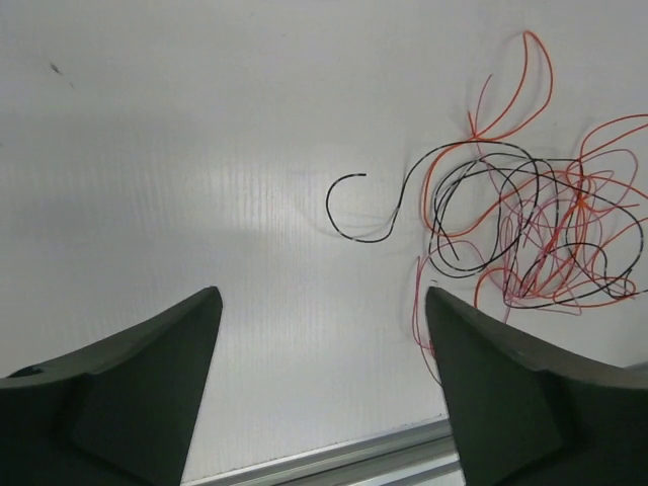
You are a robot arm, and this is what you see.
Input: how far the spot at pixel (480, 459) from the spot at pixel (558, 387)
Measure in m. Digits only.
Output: 0.042
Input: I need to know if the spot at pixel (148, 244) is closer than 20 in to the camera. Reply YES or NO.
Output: YES
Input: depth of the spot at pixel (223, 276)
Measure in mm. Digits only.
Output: 270
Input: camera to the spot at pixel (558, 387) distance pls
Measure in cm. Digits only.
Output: 6.0
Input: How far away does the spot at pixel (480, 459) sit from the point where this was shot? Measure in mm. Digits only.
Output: 92
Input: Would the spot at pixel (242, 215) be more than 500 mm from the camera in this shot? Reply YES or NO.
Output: NO
